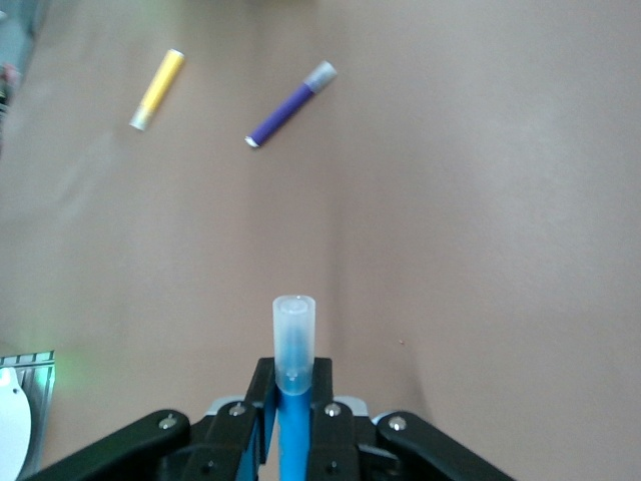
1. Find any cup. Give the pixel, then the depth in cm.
No cup in view, so I can't say.
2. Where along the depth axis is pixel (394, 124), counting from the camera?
~39.9 cm
